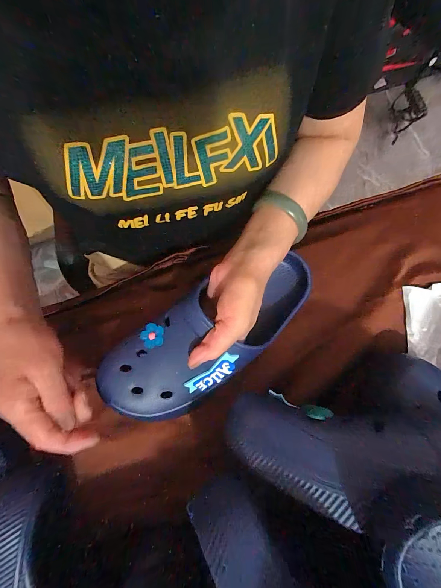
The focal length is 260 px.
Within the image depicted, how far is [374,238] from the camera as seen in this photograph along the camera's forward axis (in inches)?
14.14

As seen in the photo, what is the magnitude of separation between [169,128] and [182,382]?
0.223 metres

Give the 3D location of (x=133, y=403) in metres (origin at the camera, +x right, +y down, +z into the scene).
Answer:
(-0.088, 0.111, 0.263)

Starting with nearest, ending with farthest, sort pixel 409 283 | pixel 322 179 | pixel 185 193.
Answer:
pixel 185 193 < pixel 322 179 < pixel 409 283

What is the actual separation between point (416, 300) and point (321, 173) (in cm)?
20.0

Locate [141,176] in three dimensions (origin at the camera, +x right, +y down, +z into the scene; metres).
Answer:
(-0.066, -0.096, 0.218)

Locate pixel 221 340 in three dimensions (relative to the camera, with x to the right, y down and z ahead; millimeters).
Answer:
(0, 41, 231)

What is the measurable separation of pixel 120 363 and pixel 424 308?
0.369m

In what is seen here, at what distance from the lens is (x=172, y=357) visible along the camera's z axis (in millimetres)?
259

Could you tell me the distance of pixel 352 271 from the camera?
353 millimetres

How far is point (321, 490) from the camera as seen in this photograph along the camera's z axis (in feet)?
0.631

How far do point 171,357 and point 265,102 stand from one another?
228 millimetres

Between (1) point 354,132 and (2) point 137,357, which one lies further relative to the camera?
(1) point 354,132

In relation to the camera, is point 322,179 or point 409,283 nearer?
point 322,179

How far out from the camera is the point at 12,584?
8.43 inches

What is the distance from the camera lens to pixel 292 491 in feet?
0.650

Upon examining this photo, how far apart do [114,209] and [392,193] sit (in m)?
0.364

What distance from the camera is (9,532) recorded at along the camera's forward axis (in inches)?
8.79

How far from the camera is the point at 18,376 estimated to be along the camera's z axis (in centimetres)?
21.4

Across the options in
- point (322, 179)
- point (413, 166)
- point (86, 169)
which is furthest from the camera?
point (413, 166)

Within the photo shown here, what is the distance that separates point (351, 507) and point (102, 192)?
306mm

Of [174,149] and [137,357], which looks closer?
[174,149]

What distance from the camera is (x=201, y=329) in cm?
24.5
